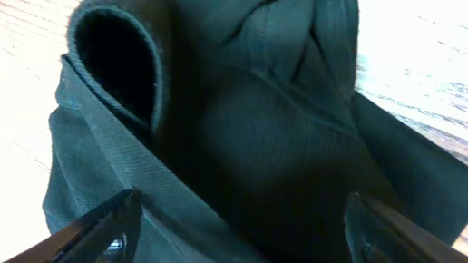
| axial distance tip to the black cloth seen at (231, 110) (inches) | 2.5 |
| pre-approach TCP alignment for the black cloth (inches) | left 0.2, up 0.1 |
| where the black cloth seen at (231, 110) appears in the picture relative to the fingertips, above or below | above |
